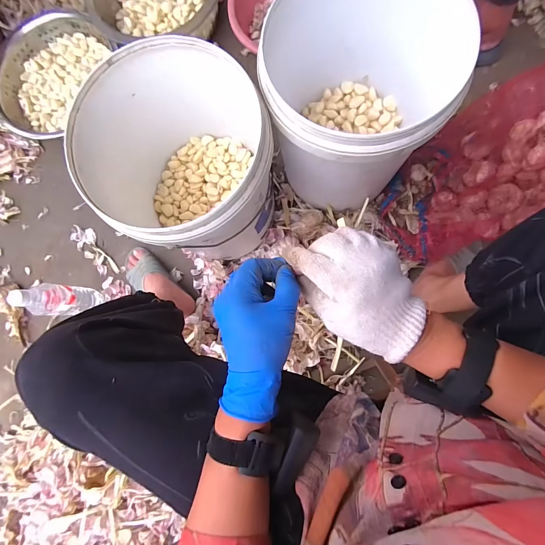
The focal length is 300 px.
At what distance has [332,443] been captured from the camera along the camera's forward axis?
0.33 m

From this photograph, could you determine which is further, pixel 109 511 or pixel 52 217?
pixel 52 217

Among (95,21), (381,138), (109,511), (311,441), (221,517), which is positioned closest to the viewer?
(221,517)

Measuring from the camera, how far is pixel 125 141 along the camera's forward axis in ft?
1.88

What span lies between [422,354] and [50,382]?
360mm

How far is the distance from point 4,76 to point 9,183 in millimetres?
276

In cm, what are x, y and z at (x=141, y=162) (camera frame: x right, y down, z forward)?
(-26.8, -22.5, 62.1)

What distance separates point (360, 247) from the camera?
0.28 meters

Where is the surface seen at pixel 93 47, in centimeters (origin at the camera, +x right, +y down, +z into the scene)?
(-48.4, -60.8, 82.3)

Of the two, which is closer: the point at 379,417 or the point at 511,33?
the point at 379,417

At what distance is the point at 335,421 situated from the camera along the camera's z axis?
0.36 meters

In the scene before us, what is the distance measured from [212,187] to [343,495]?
610mm

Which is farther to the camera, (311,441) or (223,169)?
(223,169)

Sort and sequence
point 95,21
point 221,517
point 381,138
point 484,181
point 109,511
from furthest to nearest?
point 95,21 → point 484,181 → point 109,511 → point 381,138 → point 221,517

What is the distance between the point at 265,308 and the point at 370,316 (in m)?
0.09

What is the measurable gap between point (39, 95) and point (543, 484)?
47.29 inches

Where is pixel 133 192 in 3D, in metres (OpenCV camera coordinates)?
(-0.283, -0.164, 0.622)

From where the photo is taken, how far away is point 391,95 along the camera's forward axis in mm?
647

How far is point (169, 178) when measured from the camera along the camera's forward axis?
2.314 ft

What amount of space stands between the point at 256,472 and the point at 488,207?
71.8cm

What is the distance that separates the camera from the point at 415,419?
0.32 meters

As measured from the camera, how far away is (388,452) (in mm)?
303

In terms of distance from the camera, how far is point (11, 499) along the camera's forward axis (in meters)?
0.72
